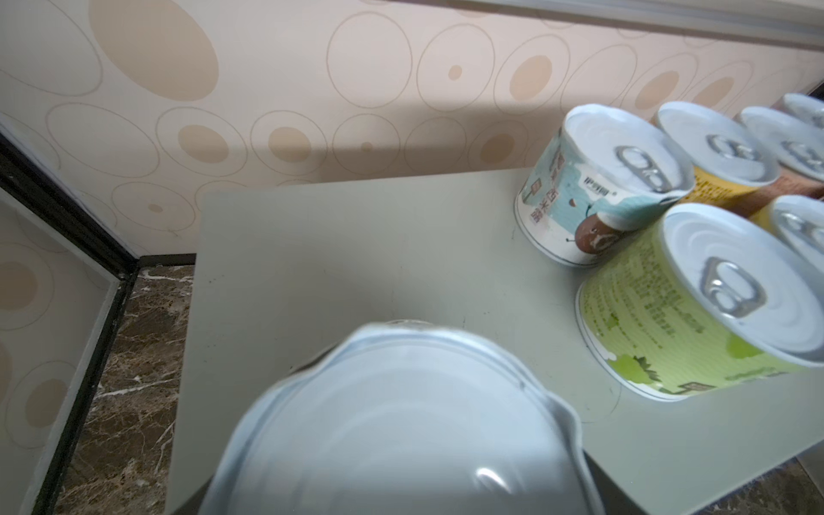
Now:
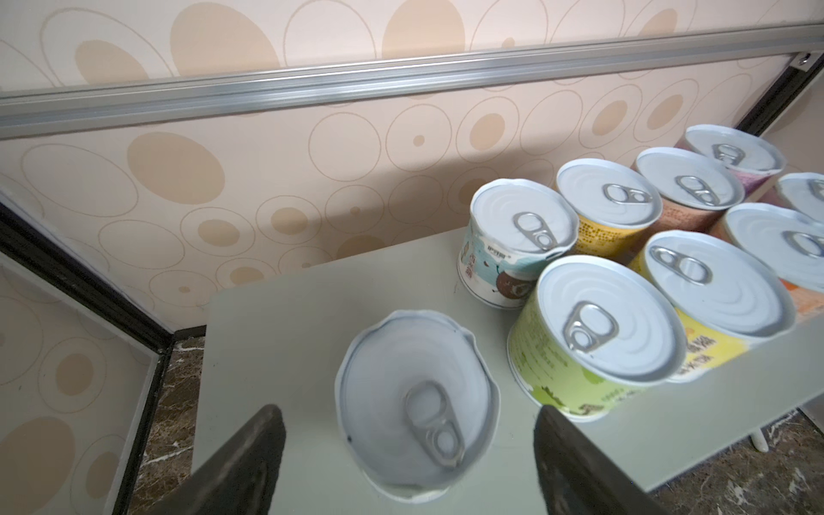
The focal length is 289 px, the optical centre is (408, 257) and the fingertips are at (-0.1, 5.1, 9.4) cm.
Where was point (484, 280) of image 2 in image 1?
[560, 224]
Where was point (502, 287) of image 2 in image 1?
[582, 236]
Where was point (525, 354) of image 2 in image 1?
[619, 315]
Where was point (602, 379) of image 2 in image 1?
[758, 352]
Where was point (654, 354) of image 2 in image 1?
[810, 331]
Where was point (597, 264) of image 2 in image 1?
[726, 217]
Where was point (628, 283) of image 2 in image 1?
[765, 244]
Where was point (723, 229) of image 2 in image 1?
out of view
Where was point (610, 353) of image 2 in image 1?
[761, 322]
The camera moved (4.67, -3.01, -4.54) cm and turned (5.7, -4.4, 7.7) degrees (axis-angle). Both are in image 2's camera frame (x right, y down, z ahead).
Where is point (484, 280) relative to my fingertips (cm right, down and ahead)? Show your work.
Match in image 1: (560, 224)
Lens distortion: small
Corrected for the turn = (560, 224) rotated by (-5.7, 4.4, -7.7) degrees = (584, 230)
Shift in x = 584 − 484 = 100 px
Pixels from centre = 584 − 408 = 176 px
Depth = (focal length × move right − pixels from centre × move ahead) / shift = (289 × 4.67 − 176 × (-4.54)) / 100 = (1349.63 − (-799.04)) / 100 = 2148.67 / 100 = 21.5 cm
Right of the camera = (x − centre x) × depth / focal length = (484 − 408) × 21.5 / 289 = 5.7 cm
Down from the camera = (y − centre y) × depth / focal length = (280 − 257) × 21.5 / 289 = 1.7 cm
Offset = (right, down, depth) − fingertips = (5.7, 1.7, 21.5) − (-0.1, 5.1, 9.4) = (5.8, -3.4, 12.1) cm
Between the fingers? no
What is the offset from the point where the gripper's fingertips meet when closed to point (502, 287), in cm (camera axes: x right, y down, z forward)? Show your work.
Match in image 1: (582, 236)
Lens distortion: small
Corrected for the turn = (582, 236) rotated by (-5.7, 4.4, -7.7) degrees = (610, 239)
Shift in x = 610 − 502 = 108 px
Pixels from centre = 610 − 408 = 202 px
Depth = (focal length × move right − pixels from centre × move ahead) / shift = (289 × 4.67 − 202 × (-4.54)) / 108 = (1349.63 − (-917.08)) / 108 = 2266.71 / 108 = 21.0 cm
Right of the camera = (x − centre x) × depth / focal length = (502 − 408) × 21.0 / 289 = 6.8 cm
Down from the camera = (y − centre y) × depth / focal length = (287 − 257) × 21.0 / 289 = 2.2 cm
Offset = (right, down, depth) − fingertips = (6.8, 2.2, 21.0) − (-0.1, 5.1, 9.4) = (6.9, -2.9, 11.6) cm
Between the fingers? no
